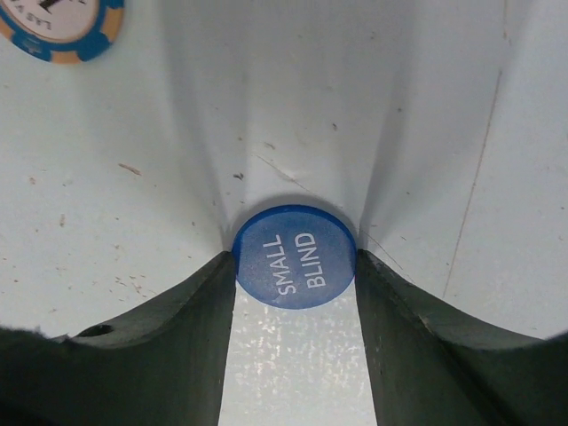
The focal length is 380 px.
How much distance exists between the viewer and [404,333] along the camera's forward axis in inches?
3.14

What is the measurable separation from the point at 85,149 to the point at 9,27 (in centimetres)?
3.9

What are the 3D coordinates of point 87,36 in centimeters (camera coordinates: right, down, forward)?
(-5.6, -5.0, 10.9)

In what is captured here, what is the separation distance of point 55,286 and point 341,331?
0.125 meters

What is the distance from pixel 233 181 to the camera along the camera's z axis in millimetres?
134

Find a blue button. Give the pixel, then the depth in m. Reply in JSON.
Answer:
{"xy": [293, 256], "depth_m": 0.145}

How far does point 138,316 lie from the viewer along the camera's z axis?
0.084 meters

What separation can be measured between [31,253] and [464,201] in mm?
167

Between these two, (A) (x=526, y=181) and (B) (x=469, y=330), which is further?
(A) (x=526, y=181)

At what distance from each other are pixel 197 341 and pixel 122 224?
0.245ft

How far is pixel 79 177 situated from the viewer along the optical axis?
135mm

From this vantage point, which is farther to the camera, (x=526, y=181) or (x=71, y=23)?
(x=526, y=181)

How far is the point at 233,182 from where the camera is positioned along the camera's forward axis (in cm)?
13.4

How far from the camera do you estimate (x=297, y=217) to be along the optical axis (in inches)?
5.39

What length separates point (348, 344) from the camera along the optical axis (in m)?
0.176

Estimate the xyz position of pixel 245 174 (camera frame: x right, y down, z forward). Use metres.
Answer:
(-0.013, -0.013, 0.132)

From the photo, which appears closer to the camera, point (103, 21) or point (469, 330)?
point (469, 330)

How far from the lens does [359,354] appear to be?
0.179m
